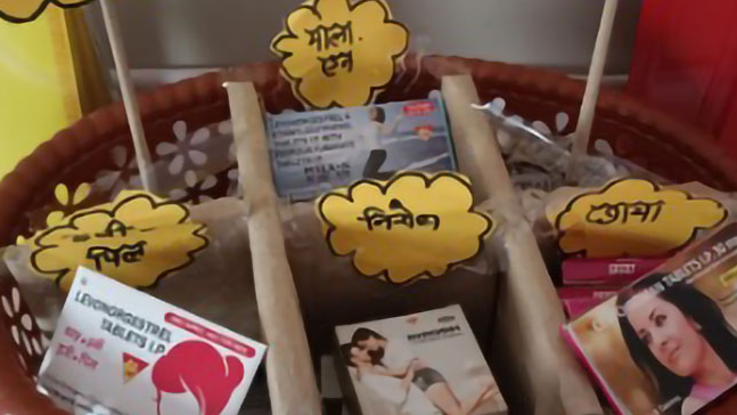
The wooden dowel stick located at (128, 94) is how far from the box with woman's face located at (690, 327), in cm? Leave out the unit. 29
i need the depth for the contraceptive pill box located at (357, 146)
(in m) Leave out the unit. 0.71
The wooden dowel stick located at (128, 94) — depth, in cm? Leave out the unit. 67
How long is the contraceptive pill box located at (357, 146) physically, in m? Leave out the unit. 0.09
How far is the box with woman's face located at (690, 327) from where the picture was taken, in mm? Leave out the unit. 625
